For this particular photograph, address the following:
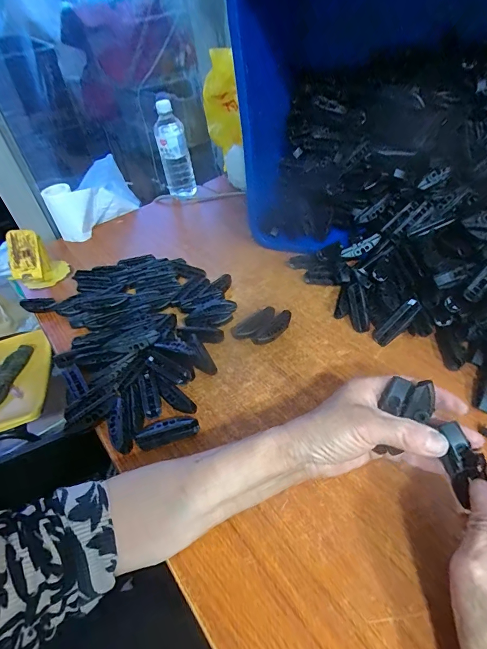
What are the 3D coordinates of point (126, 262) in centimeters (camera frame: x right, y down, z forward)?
(-22.0, -11.7, 67.4)

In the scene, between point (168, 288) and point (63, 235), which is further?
point (63, 235)

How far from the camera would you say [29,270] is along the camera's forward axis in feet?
2.157

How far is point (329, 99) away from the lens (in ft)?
2.166

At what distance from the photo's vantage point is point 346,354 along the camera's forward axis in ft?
1.578

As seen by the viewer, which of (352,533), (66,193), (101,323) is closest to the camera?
(352,533)

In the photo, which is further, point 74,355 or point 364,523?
point 74,355

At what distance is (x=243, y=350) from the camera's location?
50.7 centimetres

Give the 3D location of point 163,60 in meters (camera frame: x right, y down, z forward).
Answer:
(-0.396, -1.308, 1.774)

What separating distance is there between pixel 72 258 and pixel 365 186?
615 millimetres

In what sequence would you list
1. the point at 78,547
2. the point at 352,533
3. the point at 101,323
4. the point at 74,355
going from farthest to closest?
the point at 101,323, the point at 74,355, the point at 352,533, the point at 78,547

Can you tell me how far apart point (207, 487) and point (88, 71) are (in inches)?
88.82

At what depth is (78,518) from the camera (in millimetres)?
296

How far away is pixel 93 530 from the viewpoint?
29.4cm

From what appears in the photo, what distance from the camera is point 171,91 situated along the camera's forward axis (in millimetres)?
1321

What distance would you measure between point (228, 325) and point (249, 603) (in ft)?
1.120

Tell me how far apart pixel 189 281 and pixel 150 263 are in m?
0.100

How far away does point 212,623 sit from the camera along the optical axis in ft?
0.940

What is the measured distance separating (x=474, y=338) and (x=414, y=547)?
0.830ft

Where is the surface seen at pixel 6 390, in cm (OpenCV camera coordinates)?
(-60.9, 16.9, 92.1)

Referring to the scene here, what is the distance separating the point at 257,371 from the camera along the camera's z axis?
475 mm

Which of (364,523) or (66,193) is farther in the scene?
(66,193)

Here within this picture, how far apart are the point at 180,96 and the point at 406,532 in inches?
58.86
